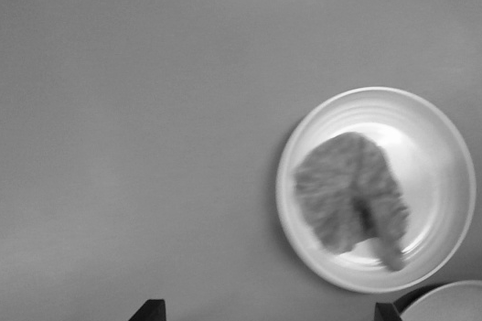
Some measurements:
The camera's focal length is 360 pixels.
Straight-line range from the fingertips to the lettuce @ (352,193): 20cm.
